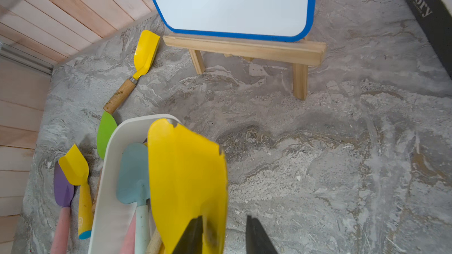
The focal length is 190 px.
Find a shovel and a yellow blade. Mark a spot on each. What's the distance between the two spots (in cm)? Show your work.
Shovel: at (72, 162), depth ≈ 43.0 cm
Yellow blade: at (149, 39), depth ≈ 41.7 cm
Offset in the image plane ≈ 31.3 cm
Depth offset = 43.0 − 41.7 = 1.3 cm
Straight-line distance = √(offset in the image plane² + depth offset²) = √(31.3² + 1.3²) = 31.3 cm
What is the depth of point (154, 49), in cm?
40.4
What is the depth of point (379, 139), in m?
0.217
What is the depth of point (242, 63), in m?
0.322
